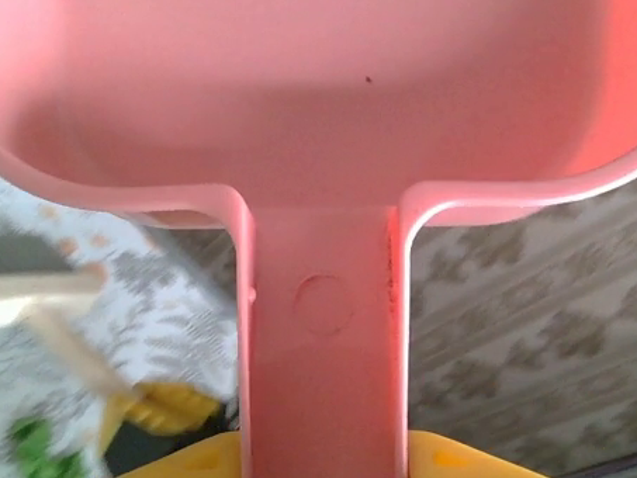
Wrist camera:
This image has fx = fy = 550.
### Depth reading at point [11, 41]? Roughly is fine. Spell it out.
eleven centimetres

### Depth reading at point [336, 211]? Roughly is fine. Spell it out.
eight centimetres

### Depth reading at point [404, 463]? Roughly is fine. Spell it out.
eight centimetres

